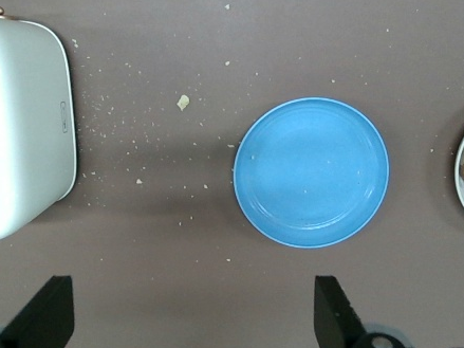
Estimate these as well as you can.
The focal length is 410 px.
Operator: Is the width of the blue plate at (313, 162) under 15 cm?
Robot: Nope
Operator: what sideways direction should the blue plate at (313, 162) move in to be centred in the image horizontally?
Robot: Left
